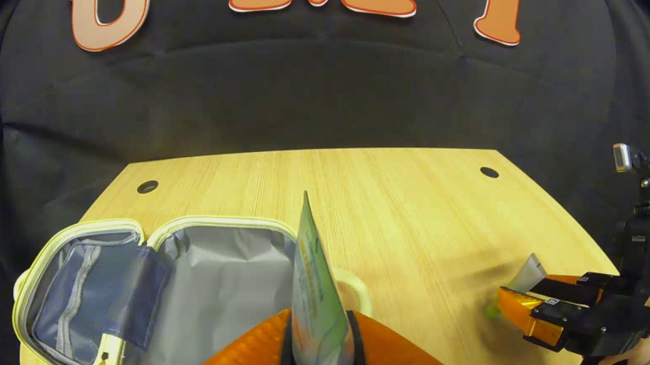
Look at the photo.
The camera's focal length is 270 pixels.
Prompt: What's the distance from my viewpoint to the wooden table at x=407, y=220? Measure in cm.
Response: 47.1 centimeters

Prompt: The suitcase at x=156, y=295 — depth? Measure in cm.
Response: 28.0 centimeters

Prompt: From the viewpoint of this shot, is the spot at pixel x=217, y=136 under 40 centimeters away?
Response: no

